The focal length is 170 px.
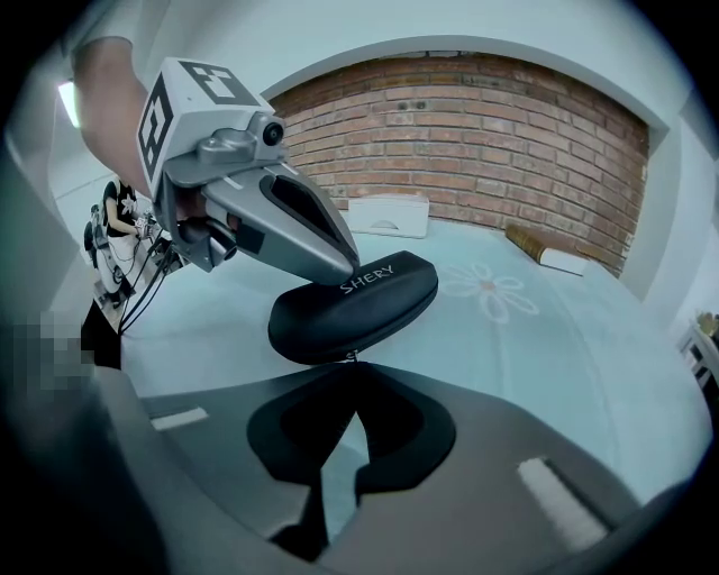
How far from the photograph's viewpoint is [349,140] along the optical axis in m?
0.629

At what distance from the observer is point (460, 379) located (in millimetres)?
115

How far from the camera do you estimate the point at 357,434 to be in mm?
91

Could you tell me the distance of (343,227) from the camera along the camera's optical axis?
12.8 centimetres

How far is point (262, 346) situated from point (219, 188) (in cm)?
14.1

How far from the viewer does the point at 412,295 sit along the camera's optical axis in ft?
0.448

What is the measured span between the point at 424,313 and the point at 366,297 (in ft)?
0.311

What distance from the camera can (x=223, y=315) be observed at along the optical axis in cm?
18.7

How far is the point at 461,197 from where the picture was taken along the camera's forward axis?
57.0 centimetres

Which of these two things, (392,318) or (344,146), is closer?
(392,318)

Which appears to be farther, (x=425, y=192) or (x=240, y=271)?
(x=425, y=192)

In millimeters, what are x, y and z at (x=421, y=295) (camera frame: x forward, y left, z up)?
(140, -52, -11)

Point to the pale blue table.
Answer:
(562, 336)

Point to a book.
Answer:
(556, 249)

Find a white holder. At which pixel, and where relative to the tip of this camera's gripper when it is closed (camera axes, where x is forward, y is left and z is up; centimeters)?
(387, 213), offset (29.6, -7.2, 22.7)

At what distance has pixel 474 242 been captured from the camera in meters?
0.400

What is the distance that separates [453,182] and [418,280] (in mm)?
651

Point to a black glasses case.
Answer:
(361,302)

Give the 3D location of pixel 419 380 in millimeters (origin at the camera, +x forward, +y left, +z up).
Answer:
(77, -30, -50)

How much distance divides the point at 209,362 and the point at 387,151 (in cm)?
82.9

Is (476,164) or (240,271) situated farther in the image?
(476,164)
